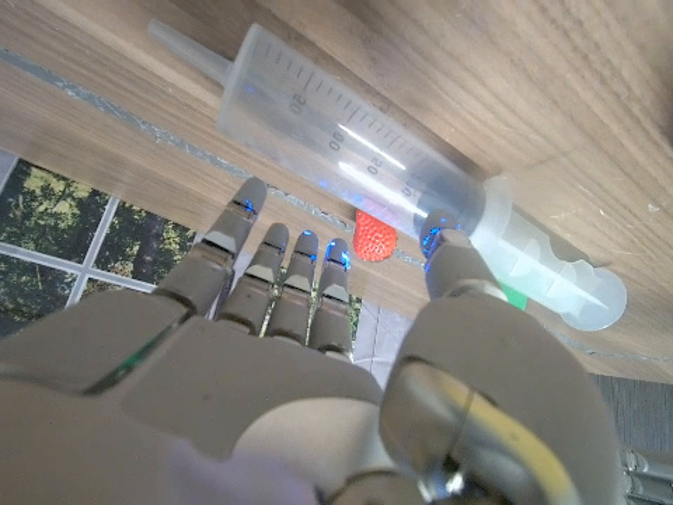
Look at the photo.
How far away does pixel <519, 272> sit from the point where this was shot (m)?
roughly 0.225 metres

Which is farther away in this picture, pixel <17, 46> or pixel <394, 334>?
pixel <394, 334>

Estimate the camera's range to pixel <633, 39>. [m]
roughly 0.114 metres

